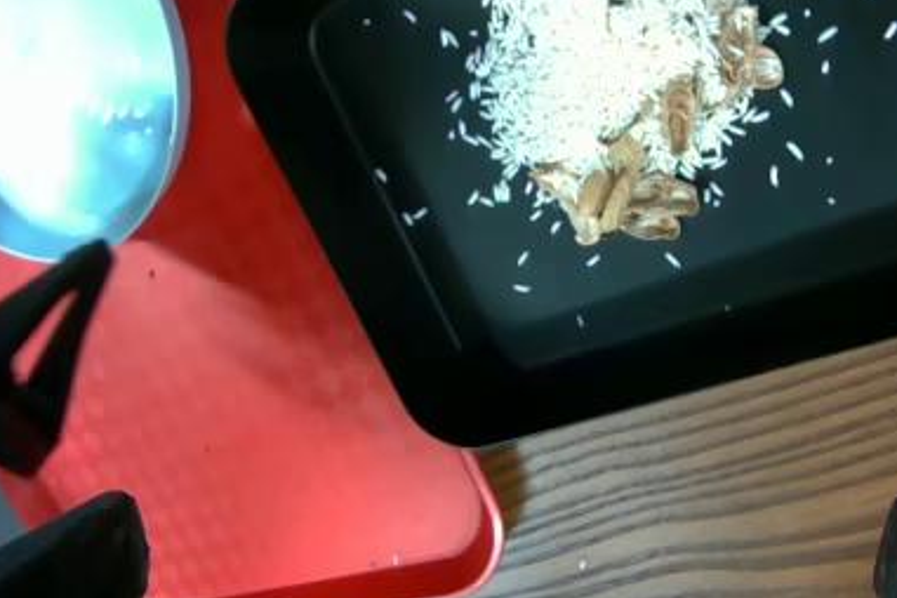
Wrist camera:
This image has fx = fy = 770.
> Is the red serving tray at (321, 514) located on the left relative to the gripper in this image?
Yes
> How far forward along the gripper's axis does the red serving tray at (321, 514) sit relative to the gripper's fingertips (millimeters)? Leave out the unit.
221
